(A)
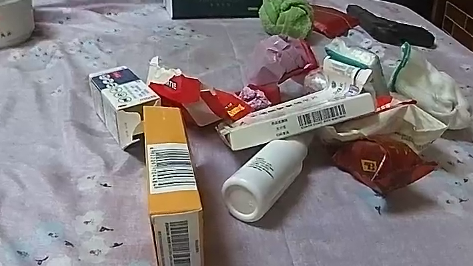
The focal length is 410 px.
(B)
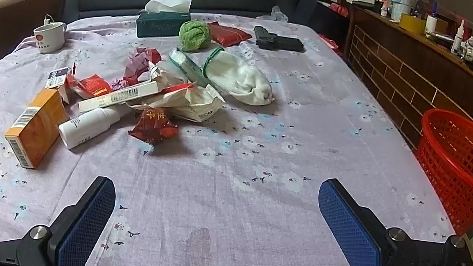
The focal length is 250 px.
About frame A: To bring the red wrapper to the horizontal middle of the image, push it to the left.
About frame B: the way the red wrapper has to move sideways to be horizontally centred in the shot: right.
